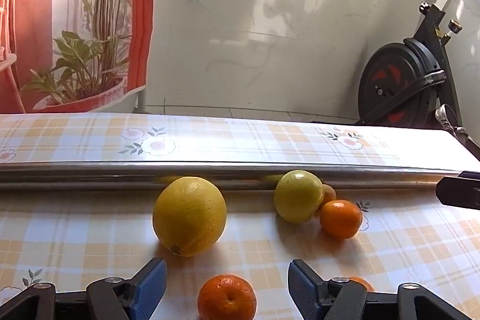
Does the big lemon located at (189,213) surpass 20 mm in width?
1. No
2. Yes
2
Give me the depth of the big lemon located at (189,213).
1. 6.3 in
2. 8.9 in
2
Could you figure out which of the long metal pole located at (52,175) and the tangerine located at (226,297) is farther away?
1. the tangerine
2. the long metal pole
2
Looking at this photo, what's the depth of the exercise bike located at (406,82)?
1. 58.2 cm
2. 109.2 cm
2
